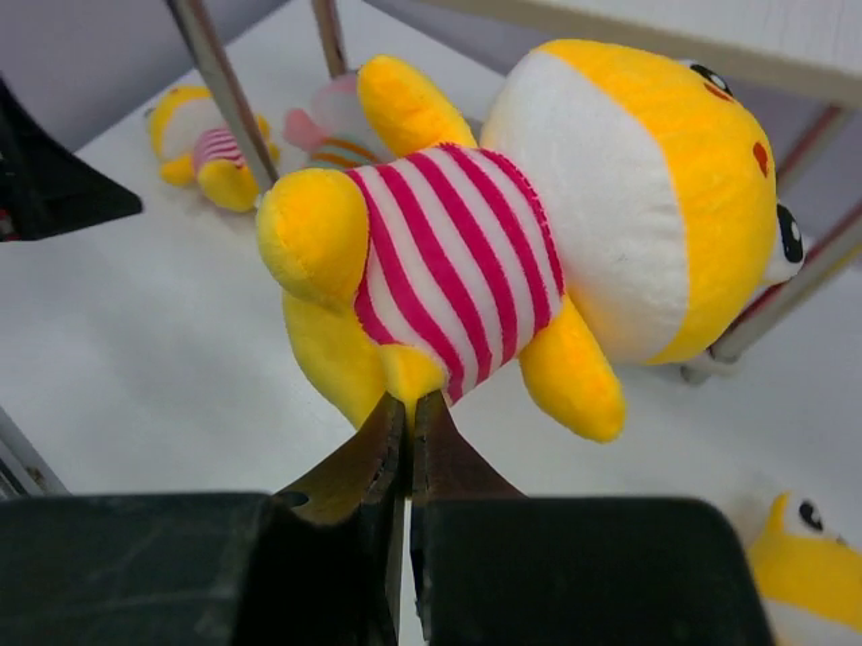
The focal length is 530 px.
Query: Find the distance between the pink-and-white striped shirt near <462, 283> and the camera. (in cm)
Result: It's roughly 14.3 cm from the lens.
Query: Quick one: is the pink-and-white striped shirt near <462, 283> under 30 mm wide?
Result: no
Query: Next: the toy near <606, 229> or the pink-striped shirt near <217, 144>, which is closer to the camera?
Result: The toy is nearer the lens.
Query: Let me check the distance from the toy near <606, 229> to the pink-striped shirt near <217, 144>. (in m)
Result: Roughly 0.525 m in a straight line.
